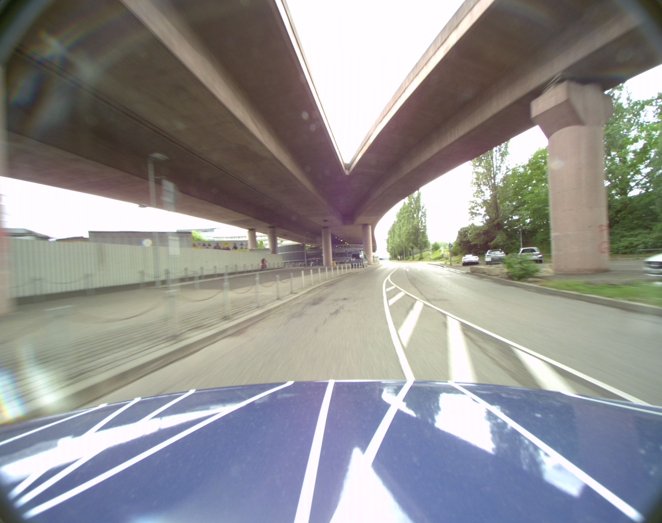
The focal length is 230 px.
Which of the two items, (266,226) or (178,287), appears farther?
(266,226)

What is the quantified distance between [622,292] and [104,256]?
22.5 meters

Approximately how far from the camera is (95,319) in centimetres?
639

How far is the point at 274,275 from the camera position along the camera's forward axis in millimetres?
22304

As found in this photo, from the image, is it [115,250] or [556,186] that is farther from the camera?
[115,250]

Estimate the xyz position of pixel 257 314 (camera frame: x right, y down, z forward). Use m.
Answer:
(-2.17, 1.48, 6.79)

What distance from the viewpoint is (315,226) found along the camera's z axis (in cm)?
6786

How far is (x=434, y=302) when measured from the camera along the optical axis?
318 inches

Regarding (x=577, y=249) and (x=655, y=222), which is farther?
(x=655, y=222)

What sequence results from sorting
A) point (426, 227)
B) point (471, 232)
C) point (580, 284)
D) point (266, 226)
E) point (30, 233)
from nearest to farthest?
point (580, 284) < point (30, 233) < point (471, 232) < point (266, 226) < point (426, 227)

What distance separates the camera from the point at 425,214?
71.9m

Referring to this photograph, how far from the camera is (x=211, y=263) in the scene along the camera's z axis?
74.2ft

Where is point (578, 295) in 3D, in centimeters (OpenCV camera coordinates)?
(808, 104, 761)

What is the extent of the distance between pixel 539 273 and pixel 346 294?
1038 centimetres

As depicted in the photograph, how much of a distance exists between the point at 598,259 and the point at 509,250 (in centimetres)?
2572

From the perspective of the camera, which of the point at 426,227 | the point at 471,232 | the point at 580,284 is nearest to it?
the point at 580,284

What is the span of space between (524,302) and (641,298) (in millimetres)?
2518

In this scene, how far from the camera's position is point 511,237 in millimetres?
35111

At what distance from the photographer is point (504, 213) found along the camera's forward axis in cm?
3445

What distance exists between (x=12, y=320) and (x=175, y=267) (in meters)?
12.6

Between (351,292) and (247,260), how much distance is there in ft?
74.9

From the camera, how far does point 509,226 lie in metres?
34.4

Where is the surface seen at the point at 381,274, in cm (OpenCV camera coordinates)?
(441, 94, 2093)
